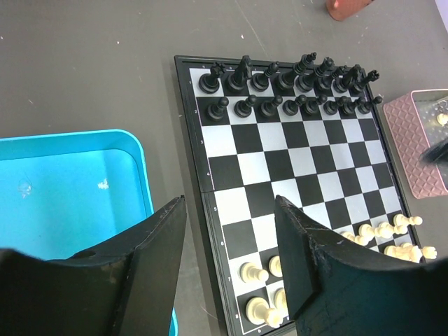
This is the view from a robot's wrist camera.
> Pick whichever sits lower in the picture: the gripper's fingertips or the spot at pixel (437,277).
The spot at pixel (437,277)
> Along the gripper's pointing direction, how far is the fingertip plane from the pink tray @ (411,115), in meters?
0.264 m
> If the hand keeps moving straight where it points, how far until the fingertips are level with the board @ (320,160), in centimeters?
15.6 cm
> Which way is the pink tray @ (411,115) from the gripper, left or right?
Right
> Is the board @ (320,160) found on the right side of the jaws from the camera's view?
Yep
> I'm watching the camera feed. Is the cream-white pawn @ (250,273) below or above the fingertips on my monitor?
Below
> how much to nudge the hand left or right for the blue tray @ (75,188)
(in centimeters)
14.2 cm left
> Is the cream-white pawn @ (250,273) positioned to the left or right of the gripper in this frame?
Right
